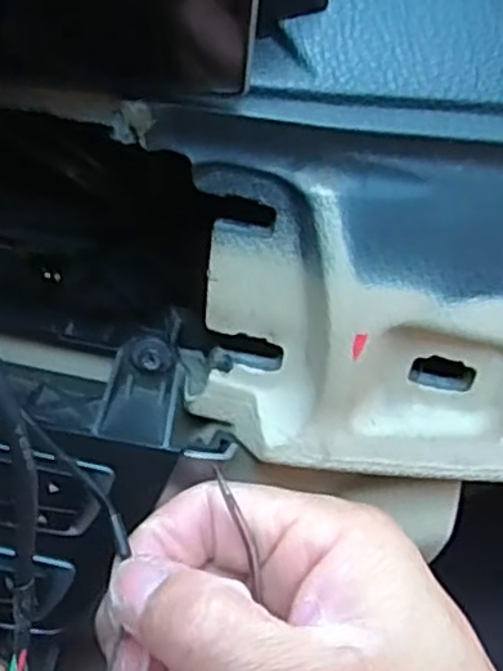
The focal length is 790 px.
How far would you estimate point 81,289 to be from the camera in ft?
0.872

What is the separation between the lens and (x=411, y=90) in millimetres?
198

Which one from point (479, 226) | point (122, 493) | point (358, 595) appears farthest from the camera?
point (122, 493)

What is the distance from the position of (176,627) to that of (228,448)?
2.65 inches

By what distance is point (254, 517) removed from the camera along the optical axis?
0.201 meters

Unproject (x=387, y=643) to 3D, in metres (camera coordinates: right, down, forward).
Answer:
(0.030, 0.068, 0.176)

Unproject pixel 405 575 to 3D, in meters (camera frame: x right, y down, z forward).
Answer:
(0.036, 0.056, 0.188)

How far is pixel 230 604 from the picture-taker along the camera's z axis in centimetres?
17.1

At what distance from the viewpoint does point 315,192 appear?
19.6cm

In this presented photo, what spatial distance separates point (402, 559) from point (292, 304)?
2.76 inches

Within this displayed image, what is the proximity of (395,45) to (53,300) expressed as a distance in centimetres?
13.0

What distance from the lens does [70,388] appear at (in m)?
0.235

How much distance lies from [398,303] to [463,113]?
0.047 metres

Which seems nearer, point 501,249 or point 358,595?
point 358,595

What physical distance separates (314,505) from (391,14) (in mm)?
123

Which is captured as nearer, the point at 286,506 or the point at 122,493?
the point at 286,506

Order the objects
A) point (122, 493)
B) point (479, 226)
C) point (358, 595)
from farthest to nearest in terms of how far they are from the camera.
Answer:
1. point (122, 493)
2. point (479, 226)
3. point (358, 595)

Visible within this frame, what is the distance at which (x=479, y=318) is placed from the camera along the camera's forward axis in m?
0.210

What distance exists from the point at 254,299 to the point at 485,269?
0.190 feet

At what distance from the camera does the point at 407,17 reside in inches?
8.05

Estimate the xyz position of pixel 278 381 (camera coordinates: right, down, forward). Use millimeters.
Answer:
(7, 13, 224)

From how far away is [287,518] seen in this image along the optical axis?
0.655ft
